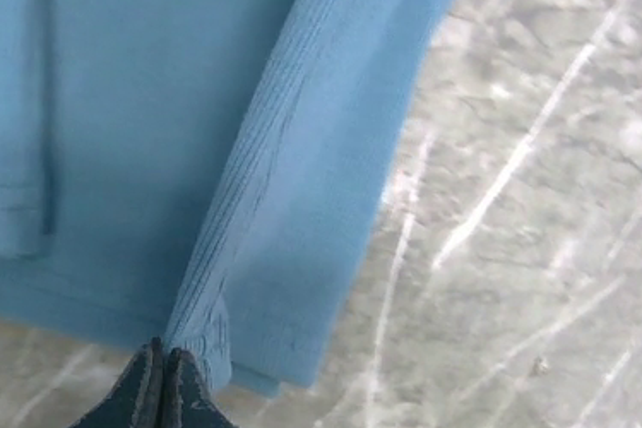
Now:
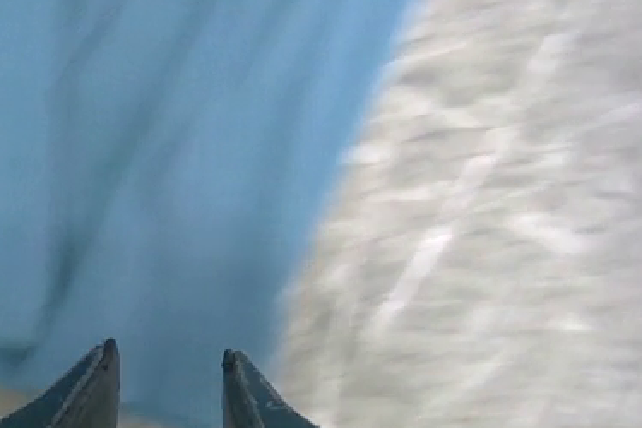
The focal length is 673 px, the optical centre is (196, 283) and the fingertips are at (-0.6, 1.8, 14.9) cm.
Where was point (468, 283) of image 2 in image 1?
[555, 207]
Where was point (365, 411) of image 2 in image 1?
[421, 359]
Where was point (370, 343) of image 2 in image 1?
[435, 275]
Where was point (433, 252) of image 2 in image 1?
[516, 166]
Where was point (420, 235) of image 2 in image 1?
[501, 143]
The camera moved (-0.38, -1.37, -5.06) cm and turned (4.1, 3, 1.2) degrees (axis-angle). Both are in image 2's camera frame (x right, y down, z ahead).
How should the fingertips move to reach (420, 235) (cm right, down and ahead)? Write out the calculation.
In image 1: (501, 143)
Lens distortion: small
Corrected for the turn = (501, 143) rotated by (-4.1, -3, -1.2) degrees = (454, 189)
Parallax in y = 189 - 235 = -46 px
Pixels from centre = 189 - 283 = -94 px
Depth = (focal length * move down - pixels from centre * move ahead) / parallax = (673 * (-1.37) - (-94) * (-5.06)) / (-46) = (-922.01 - 475.64) / (-46) = -1397.65 / (-46) = 30.4 cm
Right of the camera = (x - centre x) * depth / focal length = (420 - 196) * 30.4 / 673 = 10.1 cm
Down from the camera = (y - centre y) * depth / focal length = (235 - 283) * 30.4 / 673 = -2.2 cm
Offset = (right, down, depth) - fingertips = (10.1, -2.2, 30.4) - (-0.6, 1.8, 14.9) = (10.7, -4.0, 15.5) cm
Would the fingertips close on that exact spot? no
